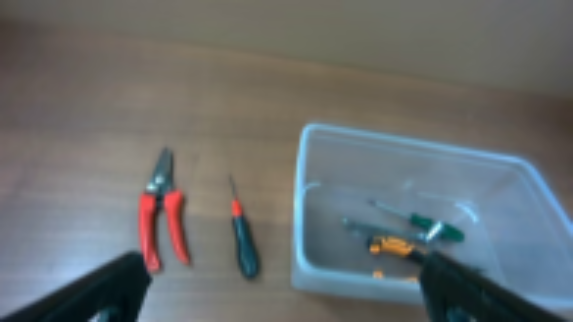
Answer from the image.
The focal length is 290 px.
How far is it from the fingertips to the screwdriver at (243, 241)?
254mm
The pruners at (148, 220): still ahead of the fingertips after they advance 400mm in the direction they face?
Nope
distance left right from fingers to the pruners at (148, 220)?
Left by 162mm
